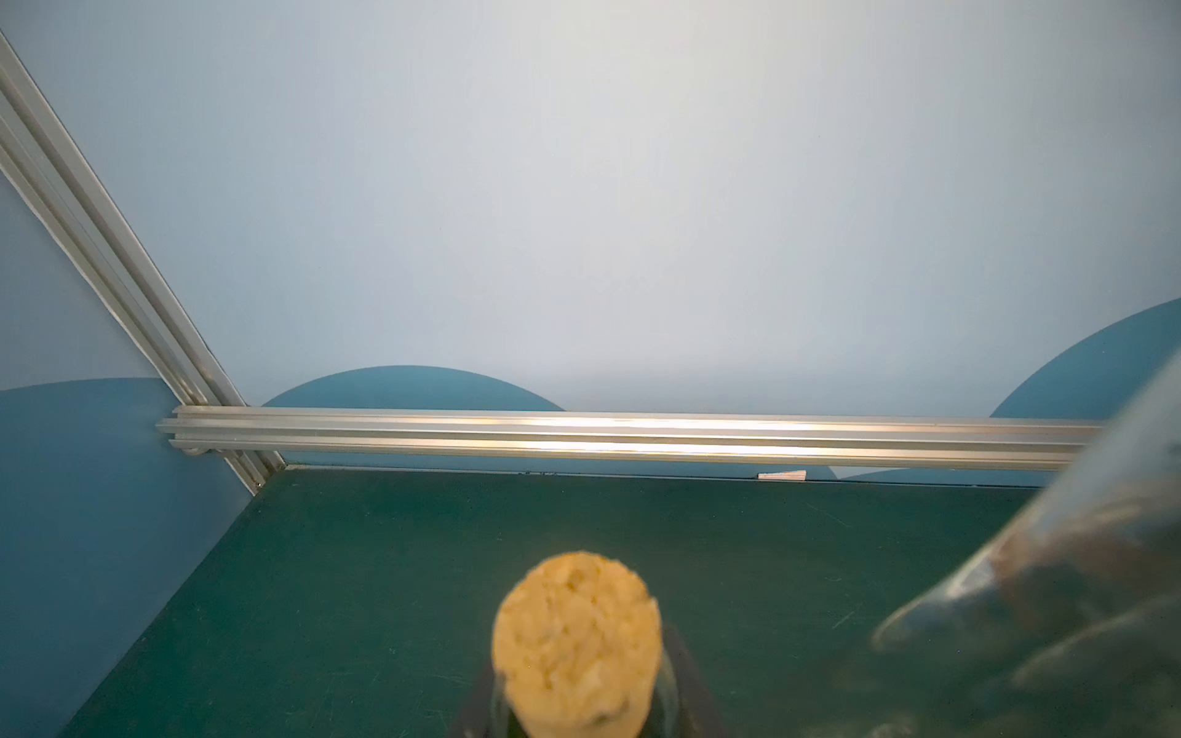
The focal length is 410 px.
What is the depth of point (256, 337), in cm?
39.2
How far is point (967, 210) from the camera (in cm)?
28.5
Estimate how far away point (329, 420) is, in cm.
39.1
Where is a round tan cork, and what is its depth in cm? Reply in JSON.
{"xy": [576, 631], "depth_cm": 7.4}
